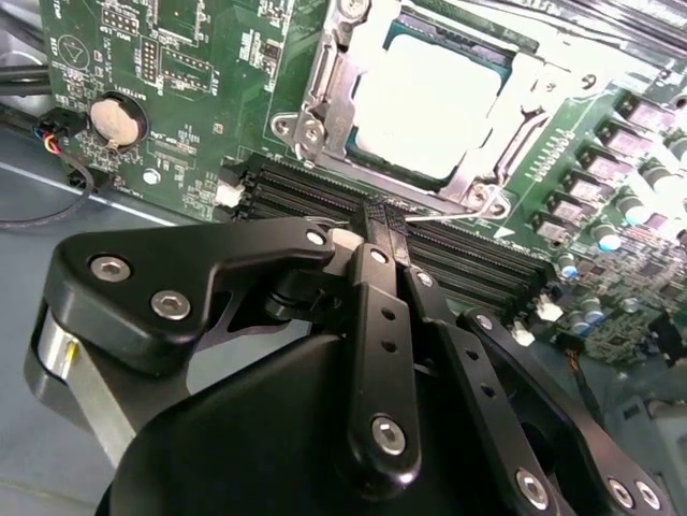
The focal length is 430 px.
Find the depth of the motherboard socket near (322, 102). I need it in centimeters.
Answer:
15.6 centimeters.
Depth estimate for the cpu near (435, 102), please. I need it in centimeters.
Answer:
14.5 centimeters.
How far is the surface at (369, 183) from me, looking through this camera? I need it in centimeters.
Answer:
17.8 centimeters.
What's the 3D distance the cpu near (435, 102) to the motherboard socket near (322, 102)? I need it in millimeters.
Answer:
41 millimeters.
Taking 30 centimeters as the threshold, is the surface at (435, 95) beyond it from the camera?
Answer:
No.
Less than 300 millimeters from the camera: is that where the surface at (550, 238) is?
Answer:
Yes.
